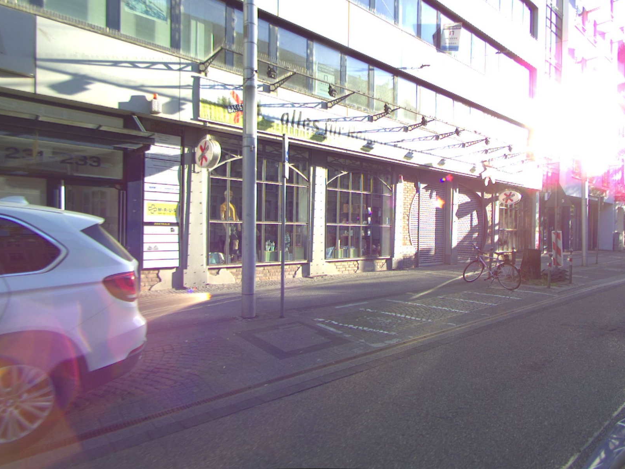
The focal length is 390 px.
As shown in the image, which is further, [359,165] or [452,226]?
[452,226]

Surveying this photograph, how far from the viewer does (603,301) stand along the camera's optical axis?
27.5 feet

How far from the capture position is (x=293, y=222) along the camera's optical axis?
10992mm

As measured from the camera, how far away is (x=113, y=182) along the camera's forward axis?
7.95m

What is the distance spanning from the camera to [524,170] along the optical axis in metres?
19.0

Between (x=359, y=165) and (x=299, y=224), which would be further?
(x=359, y=165)

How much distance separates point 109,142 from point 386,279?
7450mm

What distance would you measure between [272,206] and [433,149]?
28.5 feet

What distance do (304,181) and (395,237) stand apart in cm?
422

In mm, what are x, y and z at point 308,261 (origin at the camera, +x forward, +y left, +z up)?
(11397, 123, -761)

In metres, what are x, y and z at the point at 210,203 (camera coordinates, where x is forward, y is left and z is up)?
(9.45, 2.47, 0.74)

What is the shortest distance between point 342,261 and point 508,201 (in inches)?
410

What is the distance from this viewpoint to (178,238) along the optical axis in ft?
29.3

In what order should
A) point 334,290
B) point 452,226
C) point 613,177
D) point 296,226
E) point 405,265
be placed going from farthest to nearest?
point 613,177
point 452,226
point 405,265
point 296,226
point 334,290

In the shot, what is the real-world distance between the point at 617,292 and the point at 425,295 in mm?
5197

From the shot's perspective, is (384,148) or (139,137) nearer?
(139,137)

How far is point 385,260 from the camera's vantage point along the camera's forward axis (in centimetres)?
1358

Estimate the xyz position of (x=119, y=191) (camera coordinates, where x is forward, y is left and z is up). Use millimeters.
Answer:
(8052, 3978, 859)

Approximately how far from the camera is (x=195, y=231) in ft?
30.1

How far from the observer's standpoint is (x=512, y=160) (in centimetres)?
1814

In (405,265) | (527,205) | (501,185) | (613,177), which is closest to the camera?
(405,265)

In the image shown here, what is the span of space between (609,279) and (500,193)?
277 inches

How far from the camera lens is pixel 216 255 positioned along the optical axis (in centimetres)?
969
